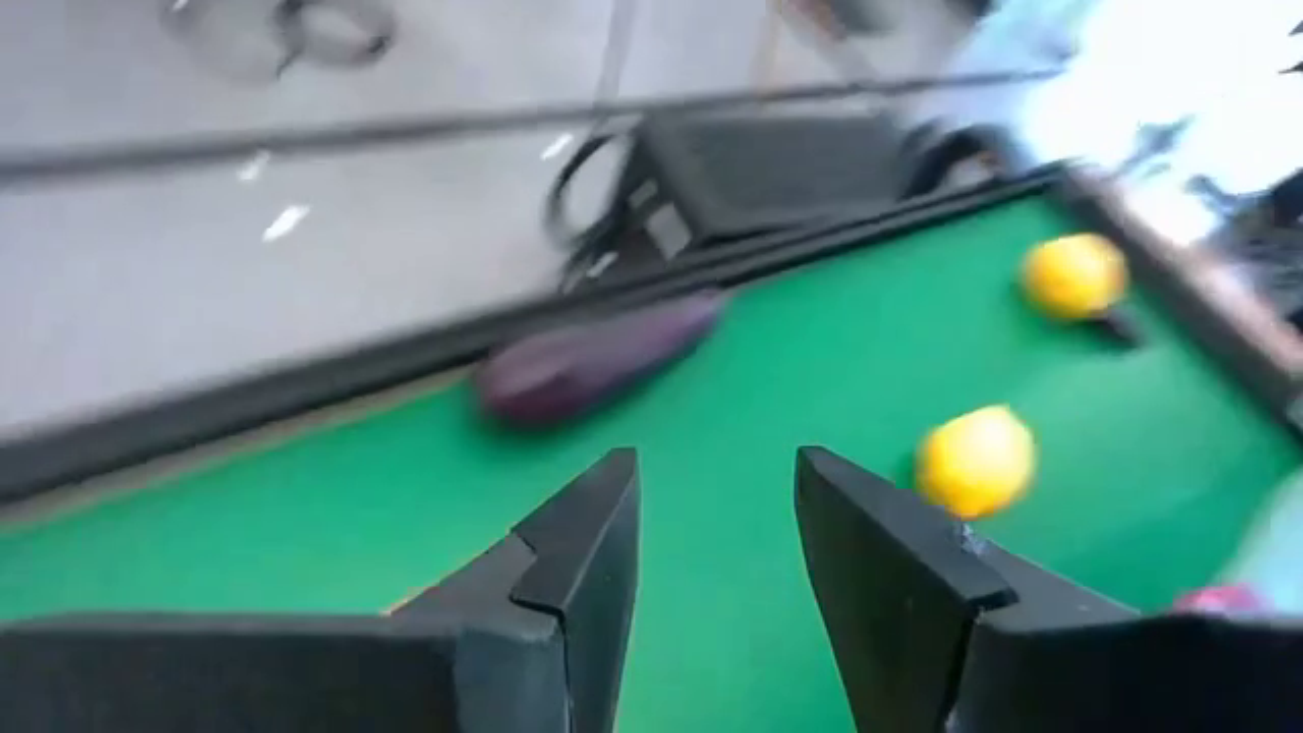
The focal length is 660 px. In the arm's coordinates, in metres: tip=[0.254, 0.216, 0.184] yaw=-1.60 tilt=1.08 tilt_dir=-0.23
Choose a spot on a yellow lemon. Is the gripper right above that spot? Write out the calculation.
Yellow lemon: at (980, 450)
Going straight down, the gripper lands at: (514, 727)
Gap right in the picture ≈ 0.218 m
Gap up in the picture ≈ 0.135 m
Picture right, in the arm's axes = (cos(yaw), sin(yaw)) = (cos(-1.60), sin(-1.60)) = (-0.029, -1.000)
Picture up, in the arm's axes = (-sin(yaw), cos(yaw)) = (1.000, -0.029)
Move = gap right × picture right + gap up × picture up = 0.218 × (-0.029, -1.000) + 0.135 × (1.000, -0.029) = (0.129, -0.222) m
New position = tip + move = (0.254, 0.216) + (0.129, -0.222) = (0.383, -0.006) m
Length of the move = √(0.129² + (-0.222)²) = 0.257 m
Lined up (within 0.02 m)? 0.257 ≥ 0.02, so no
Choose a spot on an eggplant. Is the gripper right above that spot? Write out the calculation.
Eggplant: at (577, 365)
Going straight down, the gripper lands at: (514, 727)
Gap right in the picture ≈ 0.002 m
Gap up in the picture ≈ 0.141 m
Picture right, in the arm's axes = (cos(yaw), sin(yaw)) = (cos(-1.60), sin(-1.60)) = (-0.029, -1.000)
Picture up, in the arm's axes = (-sin(yaw), cos(yaw)) = (1.000, -0.029)
Move = gap right × picture right + gap up × picture up = 0.002 × (-0.029, -1.000) + 0.141 × (1.000, -0.029) = (0.141, -0.006) m
New position = tip + move = (0.254, 0.216) + (0.141, -0.006) = (0.395, 0.210) m
Length of the move = √(0.141² + (-0.006)²) = 0.141 m
Lined up (within 0.02 m)? 0.141 ≥ 0.02, so no
